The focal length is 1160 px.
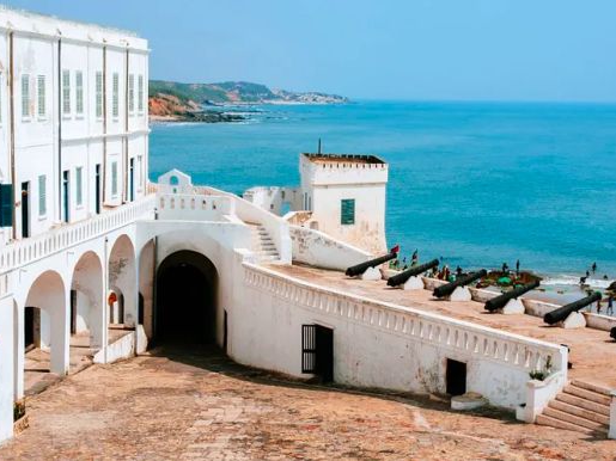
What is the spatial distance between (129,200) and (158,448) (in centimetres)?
2185

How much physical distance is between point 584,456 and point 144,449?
28.9ft

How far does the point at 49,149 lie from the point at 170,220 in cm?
680

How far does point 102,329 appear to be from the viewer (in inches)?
1434

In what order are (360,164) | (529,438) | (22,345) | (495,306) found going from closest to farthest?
(529,438) → (22,345) → (495,306) → (360,164)

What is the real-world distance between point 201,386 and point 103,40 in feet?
46.8

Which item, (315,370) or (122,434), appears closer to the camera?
(122,434)

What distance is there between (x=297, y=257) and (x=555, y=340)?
14312 millimetres

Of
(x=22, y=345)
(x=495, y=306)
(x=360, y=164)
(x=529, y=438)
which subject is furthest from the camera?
(x=360, y=164)

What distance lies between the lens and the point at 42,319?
37.0m

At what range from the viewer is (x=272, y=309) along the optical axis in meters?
36.0

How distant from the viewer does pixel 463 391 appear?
28.1m

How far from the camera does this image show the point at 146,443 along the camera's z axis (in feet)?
79.9

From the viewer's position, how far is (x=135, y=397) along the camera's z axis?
29784 millimetres

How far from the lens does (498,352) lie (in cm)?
2680

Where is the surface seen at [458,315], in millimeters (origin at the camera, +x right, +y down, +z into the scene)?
(4252, 2414, 32801)

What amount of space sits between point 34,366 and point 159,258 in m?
8.59

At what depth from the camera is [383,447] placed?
2328cm

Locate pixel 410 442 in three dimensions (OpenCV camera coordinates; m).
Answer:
(2.08, 4.29, 23.49)

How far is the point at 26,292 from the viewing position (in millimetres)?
28862

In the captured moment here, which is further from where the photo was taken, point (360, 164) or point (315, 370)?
point (360, 164)

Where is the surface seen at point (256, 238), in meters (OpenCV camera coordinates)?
(-1.84, 0.28, 41.38)

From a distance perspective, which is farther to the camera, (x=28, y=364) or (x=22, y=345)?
(x=28, y=364)
